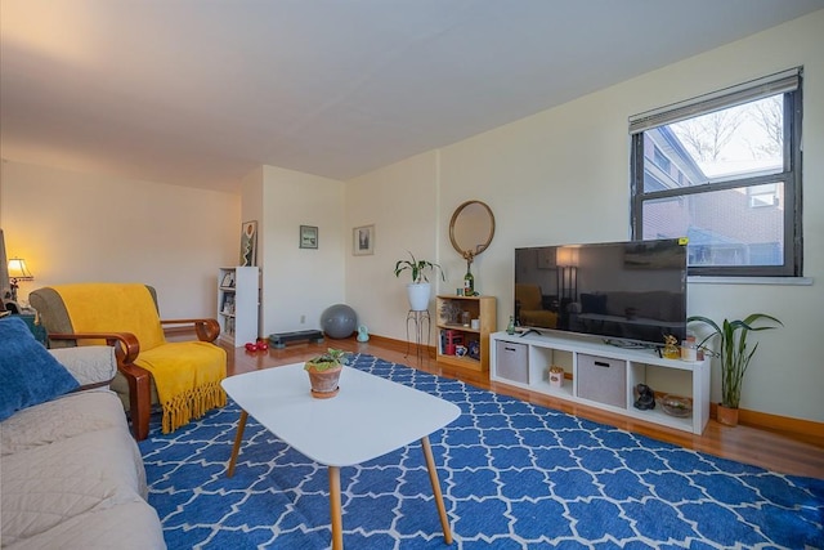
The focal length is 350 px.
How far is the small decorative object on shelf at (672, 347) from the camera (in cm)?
224.4
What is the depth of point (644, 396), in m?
2.344
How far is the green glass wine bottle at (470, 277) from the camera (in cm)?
366.2
